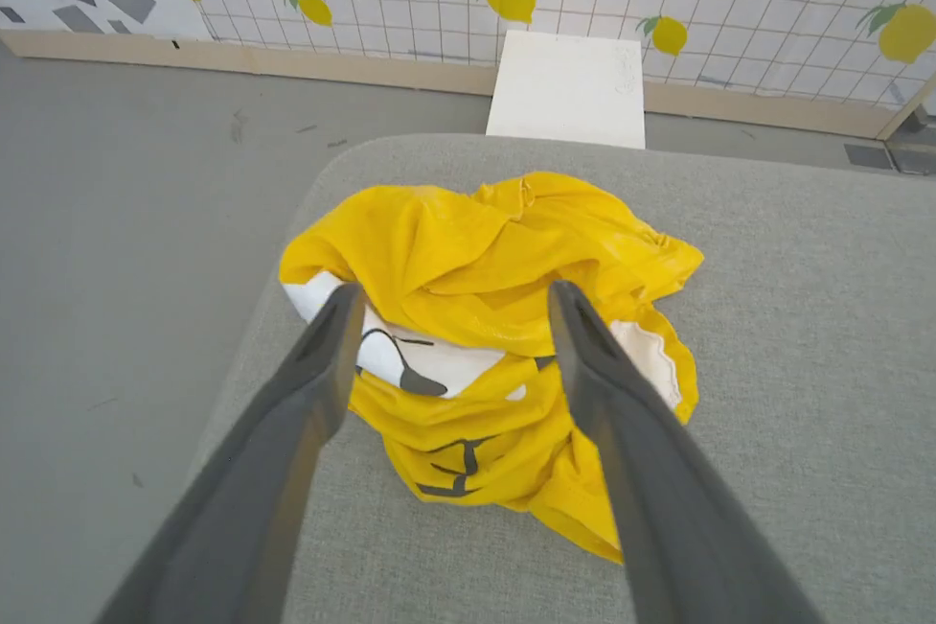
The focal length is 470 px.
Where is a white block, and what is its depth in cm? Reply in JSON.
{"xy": [567, 90], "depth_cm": 70.5}
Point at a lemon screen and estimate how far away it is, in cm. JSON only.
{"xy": [689, 3], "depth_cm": 68.4}
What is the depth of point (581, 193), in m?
0.282
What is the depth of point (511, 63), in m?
0.745
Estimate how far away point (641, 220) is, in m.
0.283
